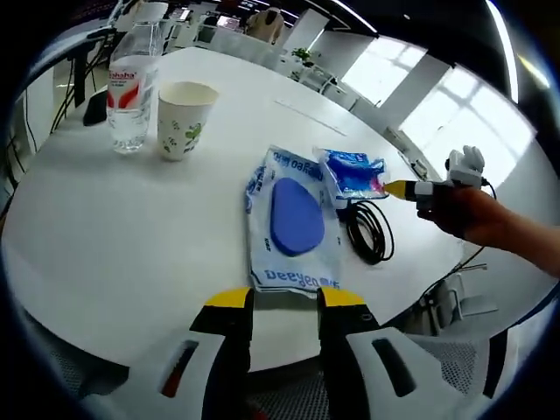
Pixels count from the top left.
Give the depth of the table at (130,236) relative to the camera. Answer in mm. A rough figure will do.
Depth: 117 millimetres.
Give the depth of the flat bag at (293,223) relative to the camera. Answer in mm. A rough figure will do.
Depth: 212 millimetres.
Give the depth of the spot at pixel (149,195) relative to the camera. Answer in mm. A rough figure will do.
Depth: 147 millimetres.
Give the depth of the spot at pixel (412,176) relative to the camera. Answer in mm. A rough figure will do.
Depth: 1044 millimetres.
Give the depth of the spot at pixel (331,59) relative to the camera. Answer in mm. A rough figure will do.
Depth: 3801 millimetres.
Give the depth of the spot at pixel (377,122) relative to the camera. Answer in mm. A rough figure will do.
Depth: 1562 millimetres.
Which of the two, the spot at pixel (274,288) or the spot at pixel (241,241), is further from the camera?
My answer is the spot at pixel (241,241).
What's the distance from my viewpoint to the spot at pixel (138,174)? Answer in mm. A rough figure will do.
About 151 millimetres.
